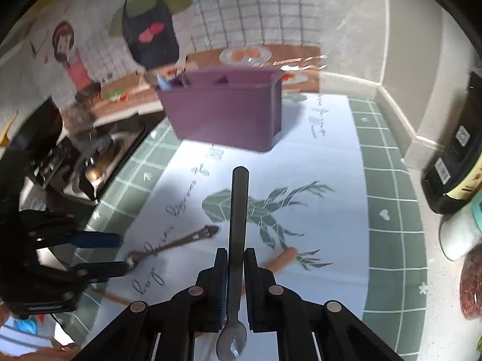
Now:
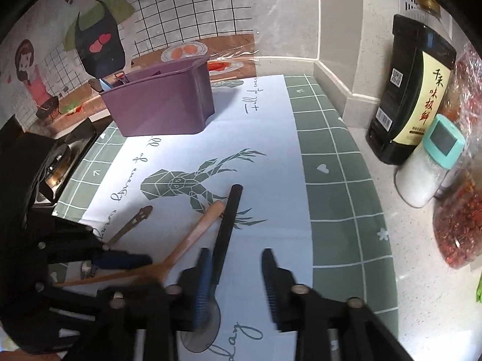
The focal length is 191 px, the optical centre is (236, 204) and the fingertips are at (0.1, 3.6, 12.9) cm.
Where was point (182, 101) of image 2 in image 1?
[254, 117]
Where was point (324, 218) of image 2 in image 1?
[380, 266]
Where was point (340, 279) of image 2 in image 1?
[382, 323]
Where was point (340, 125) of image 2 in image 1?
[402, 167]
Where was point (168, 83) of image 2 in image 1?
[241, 96]
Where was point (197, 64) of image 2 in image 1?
[274, 81]
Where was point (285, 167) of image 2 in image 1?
[351, 208]
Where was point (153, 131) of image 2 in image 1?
[213, 141]
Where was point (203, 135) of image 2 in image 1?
[271, 156]
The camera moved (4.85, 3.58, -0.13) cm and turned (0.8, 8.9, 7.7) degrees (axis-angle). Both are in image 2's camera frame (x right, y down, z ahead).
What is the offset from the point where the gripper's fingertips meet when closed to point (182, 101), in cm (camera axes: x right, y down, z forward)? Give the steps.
Match in image 1: (254, 117)
Lens distortion: too large to triangulate
Estimated depth ≈ 22.6 cm
Right of the camera ≈ -7.3 cm
Down from the camera ≈ -14.2 cm
From the fingertips = (right, down, depth) - fingertips = (-7.3, -14.2, 22.6) - (0.1, 3.6, 12.9) = (-7.4, -17.8, 9.7) cm
Between the fingers? no
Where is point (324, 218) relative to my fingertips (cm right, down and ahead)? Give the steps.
Match in image 1: (380, 266)
Lens distortion: too large to triangulate
Estimated depth ≈ 17.5 cm
Right of the camera ≈ 8.9 cm
Down from the camera ≈ 1.4 cm
From the fingertips = (right, down, depth) - fingertips = (8.9, 1.4, 17.5) - (0.1, 3.6, 12.9) = (8.8, -2.2, 4.6) cm
Between the fingers? no
